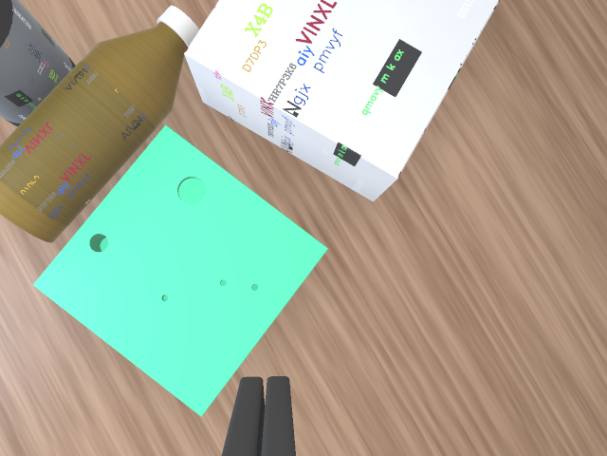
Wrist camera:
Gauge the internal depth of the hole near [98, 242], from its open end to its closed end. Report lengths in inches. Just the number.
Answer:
0.9
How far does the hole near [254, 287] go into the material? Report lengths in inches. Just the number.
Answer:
0.3
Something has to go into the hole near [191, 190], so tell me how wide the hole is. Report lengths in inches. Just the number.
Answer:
0.7
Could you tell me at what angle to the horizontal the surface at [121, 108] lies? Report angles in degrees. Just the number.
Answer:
36
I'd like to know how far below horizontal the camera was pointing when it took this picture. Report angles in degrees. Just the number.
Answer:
83
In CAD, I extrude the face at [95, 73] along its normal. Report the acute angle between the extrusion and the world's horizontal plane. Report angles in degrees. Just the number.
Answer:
77
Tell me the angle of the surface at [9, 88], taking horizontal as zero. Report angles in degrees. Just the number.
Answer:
90
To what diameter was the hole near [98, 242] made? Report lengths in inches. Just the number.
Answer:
0.5
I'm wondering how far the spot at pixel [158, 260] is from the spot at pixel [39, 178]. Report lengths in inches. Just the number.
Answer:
3.5
